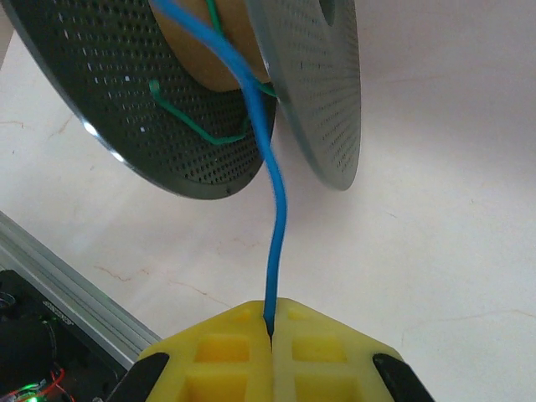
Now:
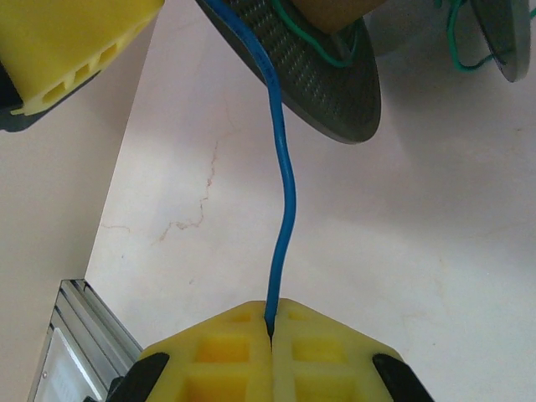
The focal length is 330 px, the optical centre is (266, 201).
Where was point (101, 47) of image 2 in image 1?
out of view
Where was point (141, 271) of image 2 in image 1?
[36, 166]
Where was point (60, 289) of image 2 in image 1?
out of view
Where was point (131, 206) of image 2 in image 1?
[25, 101]
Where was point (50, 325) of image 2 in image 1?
out of view
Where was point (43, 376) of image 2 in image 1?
out of view
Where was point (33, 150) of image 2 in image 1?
out of view
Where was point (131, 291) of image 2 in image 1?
[24, 186]
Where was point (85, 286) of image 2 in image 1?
out of view
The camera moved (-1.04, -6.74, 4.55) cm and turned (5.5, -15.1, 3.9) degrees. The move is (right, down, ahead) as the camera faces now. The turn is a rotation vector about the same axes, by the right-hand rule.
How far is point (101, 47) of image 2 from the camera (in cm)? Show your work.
Same point in image 1: out of view, so can't triangulate
Estimated depth ≈ 10.3 cm
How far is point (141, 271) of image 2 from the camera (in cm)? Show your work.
Same point in image 1: (36, 166)
Lens distortion: small
With the camera's turn undone = (36, 166) rotated by (-5.5, 15.1, -3.9) degrees = (147, 211)
Shift in y = 211 - 271 = -60 px
Pixels from centre = 211 - 201 = 10 px
Depth = (focal length * move down - pixels from centre * move ahead) / shift = (330 * (-6.74) - 10 * 4.55) / (-60) = (-2224.2 - 45.5) / (-60) = -2269.7 / (-60) = 37.8 cm
